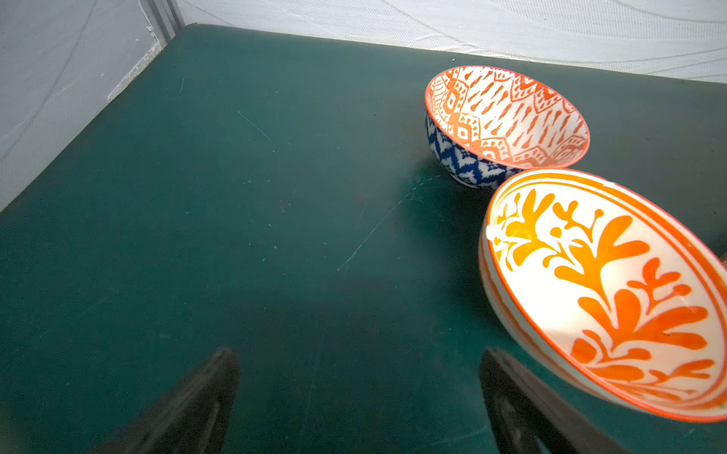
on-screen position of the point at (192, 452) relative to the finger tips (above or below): Below.
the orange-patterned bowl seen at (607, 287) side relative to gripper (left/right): Right.
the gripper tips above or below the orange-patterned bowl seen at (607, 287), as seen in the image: Below.
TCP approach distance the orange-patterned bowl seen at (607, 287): 5.6 centimetres.
